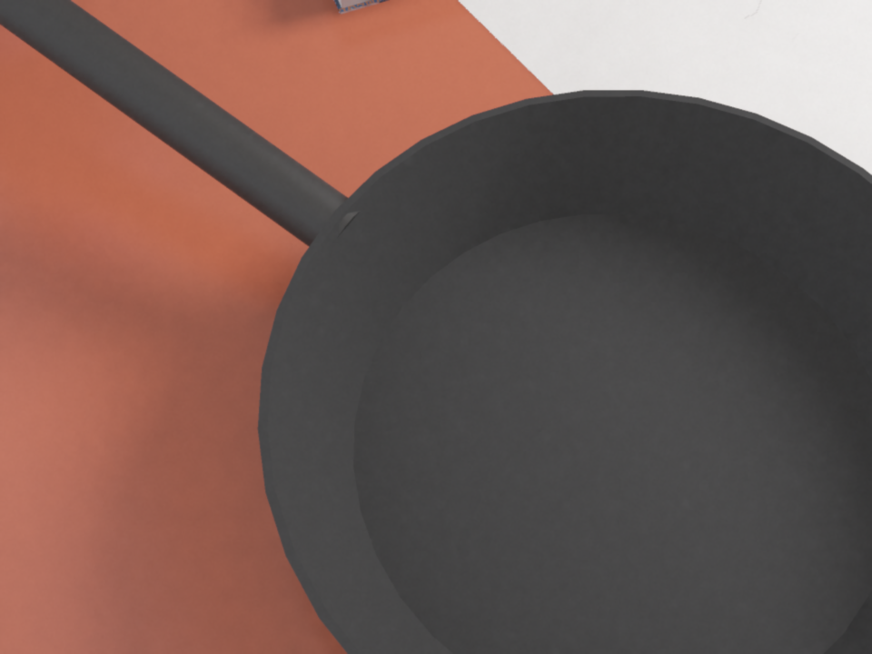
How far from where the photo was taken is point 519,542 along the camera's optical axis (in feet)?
1.257

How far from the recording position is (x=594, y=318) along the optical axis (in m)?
0.421

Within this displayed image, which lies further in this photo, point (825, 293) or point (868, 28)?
point (868, 28)

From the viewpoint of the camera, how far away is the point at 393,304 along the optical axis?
41.9 cm

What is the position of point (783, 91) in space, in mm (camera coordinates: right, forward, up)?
(142, 472, 96)

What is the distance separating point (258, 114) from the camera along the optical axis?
0.467 metres

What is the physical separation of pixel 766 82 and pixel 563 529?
211mm

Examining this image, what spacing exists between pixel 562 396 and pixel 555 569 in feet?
0.204

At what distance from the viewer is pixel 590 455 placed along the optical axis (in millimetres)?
397

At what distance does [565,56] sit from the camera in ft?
1.575

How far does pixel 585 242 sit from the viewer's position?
1.428 feet

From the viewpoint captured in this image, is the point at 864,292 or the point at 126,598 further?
the point at 864,292

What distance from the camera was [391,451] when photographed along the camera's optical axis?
15.65 inches

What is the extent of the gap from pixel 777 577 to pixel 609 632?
59mm

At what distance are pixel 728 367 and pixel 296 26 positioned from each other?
0.751 ft

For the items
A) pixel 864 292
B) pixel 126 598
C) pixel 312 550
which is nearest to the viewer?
pixel 312 550

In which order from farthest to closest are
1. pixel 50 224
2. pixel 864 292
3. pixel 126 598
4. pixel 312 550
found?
pixel 50 224 > pixel 864 292 > pixel 126 598 > pixel 312 550

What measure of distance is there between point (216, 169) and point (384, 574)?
0.149 metres

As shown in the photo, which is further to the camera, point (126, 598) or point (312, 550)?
point (126, 598)

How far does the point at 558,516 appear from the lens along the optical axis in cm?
38.7

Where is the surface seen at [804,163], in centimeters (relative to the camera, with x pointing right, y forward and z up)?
(13.0, 40.9, 5.8)

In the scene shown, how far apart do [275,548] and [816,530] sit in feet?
0.592

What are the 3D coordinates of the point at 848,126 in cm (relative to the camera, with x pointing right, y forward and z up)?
(16.6, 46.4, 8.0)
